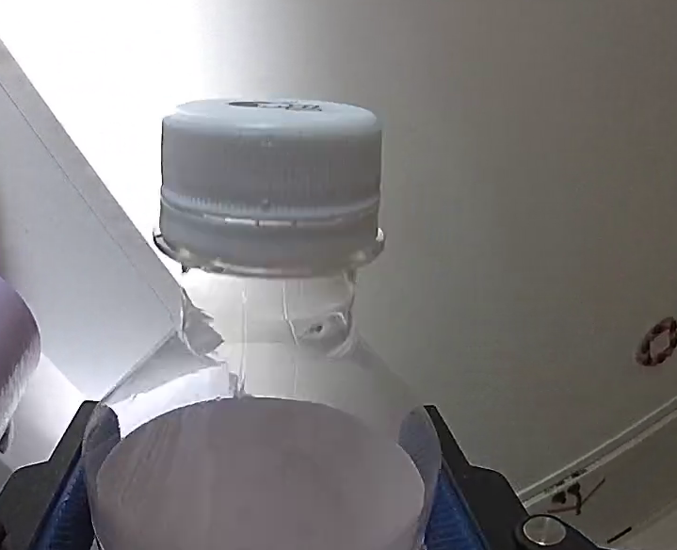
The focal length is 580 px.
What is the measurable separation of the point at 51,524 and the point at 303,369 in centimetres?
4.5

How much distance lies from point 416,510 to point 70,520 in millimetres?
56

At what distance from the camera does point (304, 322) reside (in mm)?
89

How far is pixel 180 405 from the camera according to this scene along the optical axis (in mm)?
85

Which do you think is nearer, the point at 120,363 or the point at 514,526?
the point at 514,526

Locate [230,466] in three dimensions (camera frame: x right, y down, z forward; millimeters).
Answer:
(-15, 28, 81)

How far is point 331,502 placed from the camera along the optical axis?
8.3 cm

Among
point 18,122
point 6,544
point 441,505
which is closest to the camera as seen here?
point 6,544

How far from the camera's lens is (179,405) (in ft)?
0.280

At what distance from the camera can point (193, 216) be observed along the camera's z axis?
8.1 cm

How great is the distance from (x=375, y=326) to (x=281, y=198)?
1288 millimetres

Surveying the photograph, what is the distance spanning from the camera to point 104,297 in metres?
0.386

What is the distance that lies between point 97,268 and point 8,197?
0.080m

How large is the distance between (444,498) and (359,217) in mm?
48

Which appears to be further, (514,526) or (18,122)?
(18,122)

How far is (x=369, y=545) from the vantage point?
8.5 centimetres

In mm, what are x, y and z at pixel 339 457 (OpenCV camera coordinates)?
(1, 27, 85)

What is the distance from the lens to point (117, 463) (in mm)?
85

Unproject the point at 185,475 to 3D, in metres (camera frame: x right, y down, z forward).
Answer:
(-0.022, 0.030, 0.081)

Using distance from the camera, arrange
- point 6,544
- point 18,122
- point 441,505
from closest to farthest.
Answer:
point 6,544 → point 441,505 → point 18,122

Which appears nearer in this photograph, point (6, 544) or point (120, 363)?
point (6, 544)

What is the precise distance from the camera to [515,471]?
182.7 centimetres
